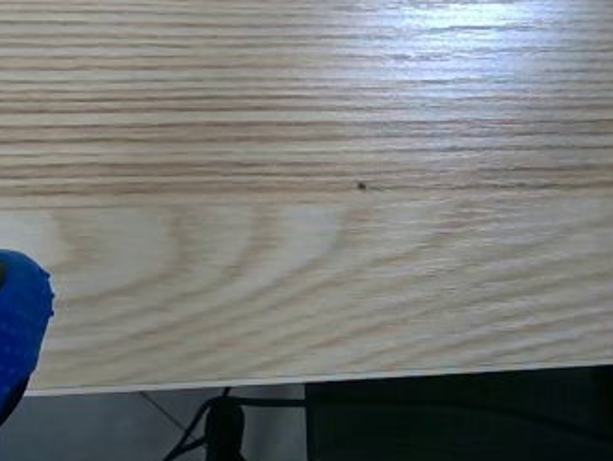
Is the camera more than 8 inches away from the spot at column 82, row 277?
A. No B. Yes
A
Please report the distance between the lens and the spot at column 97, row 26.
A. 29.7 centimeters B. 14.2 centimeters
B
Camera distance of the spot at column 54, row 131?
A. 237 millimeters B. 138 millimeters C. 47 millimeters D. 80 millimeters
B
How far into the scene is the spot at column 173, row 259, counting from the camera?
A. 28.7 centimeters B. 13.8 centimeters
B
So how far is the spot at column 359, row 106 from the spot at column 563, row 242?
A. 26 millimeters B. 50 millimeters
B
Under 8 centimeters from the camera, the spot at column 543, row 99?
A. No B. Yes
A
